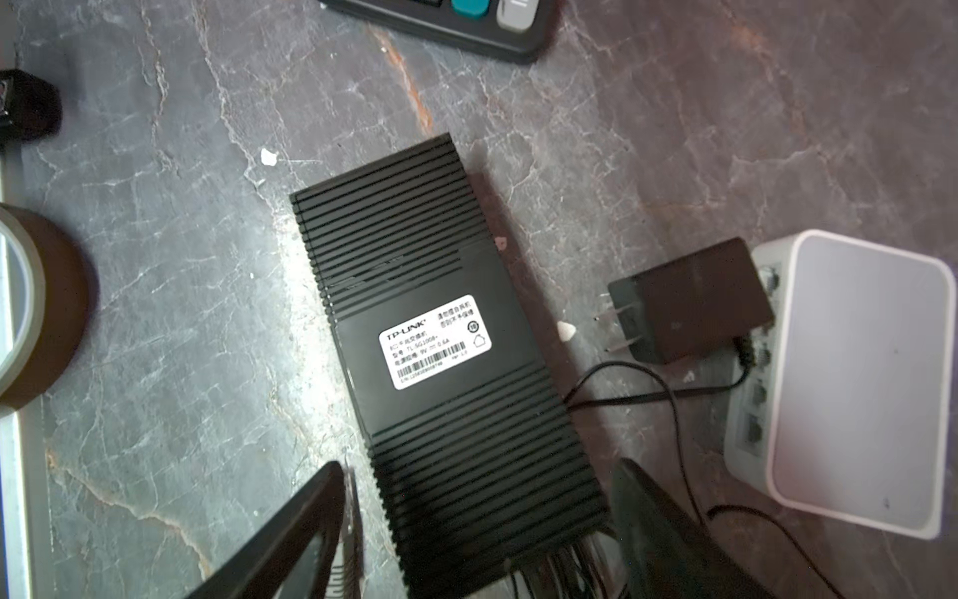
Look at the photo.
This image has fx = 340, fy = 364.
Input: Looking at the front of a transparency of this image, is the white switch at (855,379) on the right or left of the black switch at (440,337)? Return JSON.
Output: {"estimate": "right"}
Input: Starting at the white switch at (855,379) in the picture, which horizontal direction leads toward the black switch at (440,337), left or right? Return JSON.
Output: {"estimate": "left"}
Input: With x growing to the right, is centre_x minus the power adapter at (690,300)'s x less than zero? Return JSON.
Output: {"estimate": "yes"}
